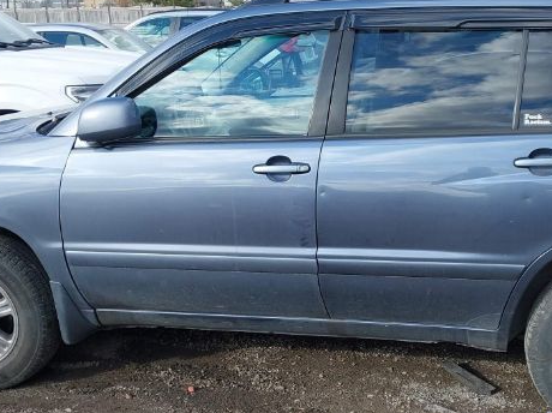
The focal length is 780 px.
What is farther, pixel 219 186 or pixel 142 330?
pixel 142 330

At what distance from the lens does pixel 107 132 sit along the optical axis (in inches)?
143

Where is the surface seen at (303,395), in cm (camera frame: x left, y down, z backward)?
(-14, 94, -385)

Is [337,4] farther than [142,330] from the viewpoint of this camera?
No

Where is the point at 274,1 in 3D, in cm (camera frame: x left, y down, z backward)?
(0, -100, -386)

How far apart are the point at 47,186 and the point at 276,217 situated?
1.12 meters

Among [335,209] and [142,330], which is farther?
[142,330]

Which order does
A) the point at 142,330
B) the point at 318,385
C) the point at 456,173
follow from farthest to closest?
the point at 142,330 → the point at 318,385 → the point at 456,173

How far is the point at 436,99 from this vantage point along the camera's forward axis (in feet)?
11.2

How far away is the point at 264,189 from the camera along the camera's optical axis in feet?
11.5

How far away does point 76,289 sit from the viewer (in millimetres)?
3916

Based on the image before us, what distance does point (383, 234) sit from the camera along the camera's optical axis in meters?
3.39

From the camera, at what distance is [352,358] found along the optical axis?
13.9ft

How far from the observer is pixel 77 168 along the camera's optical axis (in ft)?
12.4

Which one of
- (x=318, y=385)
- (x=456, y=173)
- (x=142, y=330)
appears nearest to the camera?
(x=456, y=173)

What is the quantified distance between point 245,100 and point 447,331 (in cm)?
142

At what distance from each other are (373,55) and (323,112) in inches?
13.5

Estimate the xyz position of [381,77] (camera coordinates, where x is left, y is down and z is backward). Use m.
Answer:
(-0.47, -0.58, -3.49)

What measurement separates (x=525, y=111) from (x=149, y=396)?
2278 millimetres

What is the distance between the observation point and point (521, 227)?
3209 mm

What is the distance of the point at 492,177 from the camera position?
3220 millimetres

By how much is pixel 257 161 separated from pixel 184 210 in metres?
0.42

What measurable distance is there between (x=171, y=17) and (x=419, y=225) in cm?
1198
